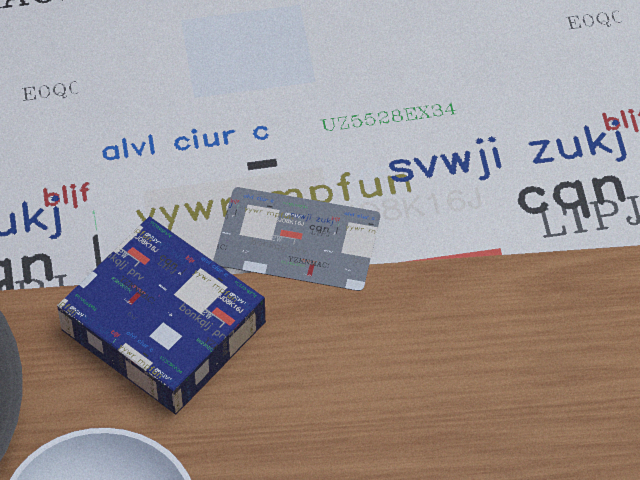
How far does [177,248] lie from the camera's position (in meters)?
1.279

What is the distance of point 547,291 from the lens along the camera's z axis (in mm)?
1297

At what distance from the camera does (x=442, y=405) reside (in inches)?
49.50

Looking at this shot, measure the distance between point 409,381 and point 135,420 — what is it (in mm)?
149

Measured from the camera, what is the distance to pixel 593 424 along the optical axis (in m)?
1.251

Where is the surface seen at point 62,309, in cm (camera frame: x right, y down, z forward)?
(-13.9, 3.7, 125.9)

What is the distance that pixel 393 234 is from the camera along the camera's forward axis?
1319 mm

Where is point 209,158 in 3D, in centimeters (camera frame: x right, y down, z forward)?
(-6.4, -4.7, 134.7)

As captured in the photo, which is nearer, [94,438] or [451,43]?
[94,438]

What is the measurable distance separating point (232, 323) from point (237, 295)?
0.058 ft

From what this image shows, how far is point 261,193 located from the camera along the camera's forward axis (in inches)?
52.41

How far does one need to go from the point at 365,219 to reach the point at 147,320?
0.483 feet

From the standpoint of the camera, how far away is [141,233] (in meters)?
1.284

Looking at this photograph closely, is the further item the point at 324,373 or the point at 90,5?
the point at 90,5

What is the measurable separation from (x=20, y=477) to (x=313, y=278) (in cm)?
20.8

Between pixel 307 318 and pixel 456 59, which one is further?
pixel 456 59

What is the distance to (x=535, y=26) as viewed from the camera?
140.0cm

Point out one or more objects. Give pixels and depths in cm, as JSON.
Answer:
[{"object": "card", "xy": [297, 238], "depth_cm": 131.5}]
